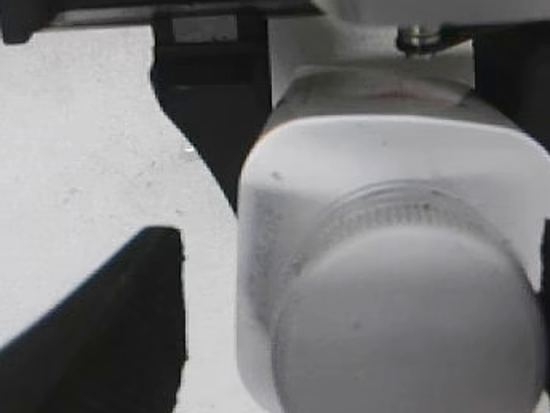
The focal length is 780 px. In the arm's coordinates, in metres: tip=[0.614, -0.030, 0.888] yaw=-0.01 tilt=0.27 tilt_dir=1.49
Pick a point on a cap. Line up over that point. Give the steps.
Cap: pixel (406, 364)
Spot straight below the gripper: (364, 284)
Gap right in the image ≈ 0.005 m
Gap up in the image ≈ -0.005 m
Image right, in the arm's axes = (cos(yaw), sin(yaw)) = (cos(-0.01), sin(-0.01)) = (1.000, -0.010)
Image up, in the arm's axes = (-sin(yaw), cos(yaw)) = (0.010, 1.000)
Move = gap right × image right + gap up × image up = 0.005 × (1.000, -0.010) + (-0.005) × (0.010, 1.000) = (0.005, -0.005) m
Target = tip + move = (0.614, -0.030) + (0.005, -0.005) = (0.619, -0.035) m
Distance to move = √(0.005² + (-0.005)²) = 0.007 m
Lined up before the move (within 0.02 m)? 0.007 < 0.02, so yes
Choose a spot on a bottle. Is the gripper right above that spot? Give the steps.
Bottle: pixel (400, 165)
Spot straight below the gripper: (364, 284)
Gap right in the image ≈ 0.007 m
Gap up in the image ≈ 0.017 m
Image right, in the arm's axes = (cos(yaw), sin(yaw)) = (cos(-0.01), sin(-0.01)) = (1.000, -0.010)
Image up, in the arm's axes = (-sin(yaw), cos(yaw)) = (0.010, 1.000)
Move = gap right × image right + gap up × image up = 0.007 × (1.000, -0.010) + 0.017 × (0.010, 1.000) = (0.007, 0.017) m
Target = tip + move = (0.614, -0.030) + (0.007, 0.017) = (0.621, -0.013) m
Distance to move = √(0.007² + 0.017²) = 0.018 m
Lined up (within 0.02 m)? 0.018 < 0.02, so yes
